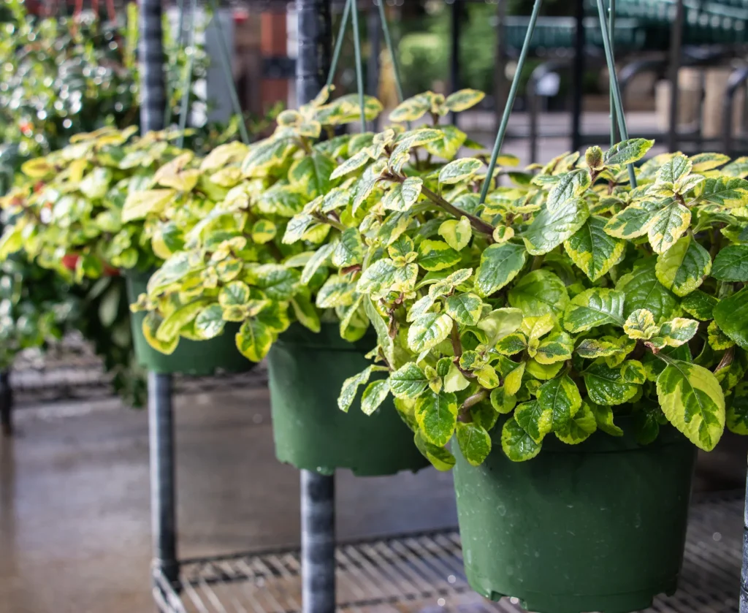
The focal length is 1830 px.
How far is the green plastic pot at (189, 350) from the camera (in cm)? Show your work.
Edge pixels: (127, 291), (253, 364)
True size ≈ 19.7 cm
Apparent size = √((253 - 127)² + (364 - 291)²) = 146 px
Depth = focal length · true size / apparent size = 1830 · 19.7 / 146 = 246.9 cm
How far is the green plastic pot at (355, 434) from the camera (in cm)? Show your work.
Edge pixels: (276, 456), (424, 457)
True size ≈ 16.9 cm
Apparent size = √((424 - 276)² + (457 - 456)²) = 148 px
Depth = focal length · true size / apparent size = 1830 · 16.9 / 148 = 209.0 cm
